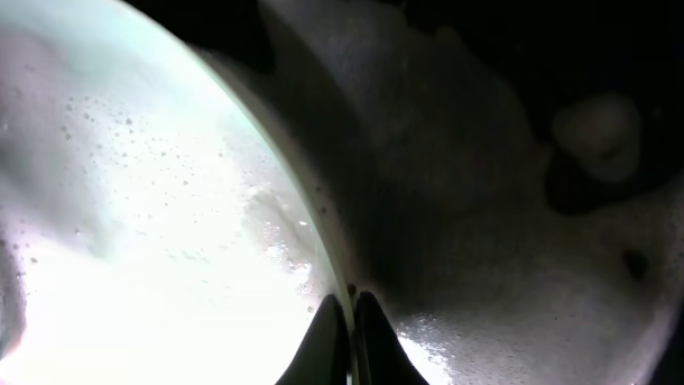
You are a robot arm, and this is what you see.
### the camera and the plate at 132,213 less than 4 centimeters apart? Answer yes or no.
No

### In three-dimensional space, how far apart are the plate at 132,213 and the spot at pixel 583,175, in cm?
11.8 centimeters

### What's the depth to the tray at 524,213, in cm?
8.6 centimeters

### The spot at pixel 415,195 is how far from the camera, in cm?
9.1 centimeters

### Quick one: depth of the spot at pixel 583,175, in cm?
8.1 centimeters

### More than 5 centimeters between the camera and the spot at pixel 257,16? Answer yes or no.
Yes

